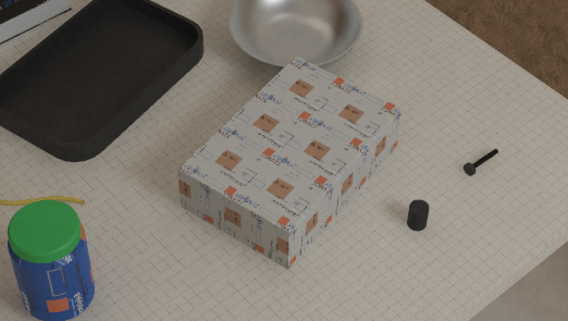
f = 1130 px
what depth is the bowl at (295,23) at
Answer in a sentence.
It's roughly 137.1 centimeters from the lens.
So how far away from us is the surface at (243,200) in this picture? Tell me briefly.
Close to 111.1 centimeters.
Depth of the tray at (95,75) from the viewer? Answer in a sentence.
It's roughly 130.8 centimeters from the lens.
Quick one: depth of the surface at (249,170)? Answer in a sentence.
It's about 113.7 centimeters away.
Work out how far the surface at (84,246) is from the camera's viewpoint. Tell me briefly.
Around 104.1 centimeters.
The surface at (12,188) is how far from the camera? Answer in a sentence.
The depth is 119.6 centimeters.
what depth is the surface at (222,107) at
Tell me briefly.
Maybe 128.1 centimeters.
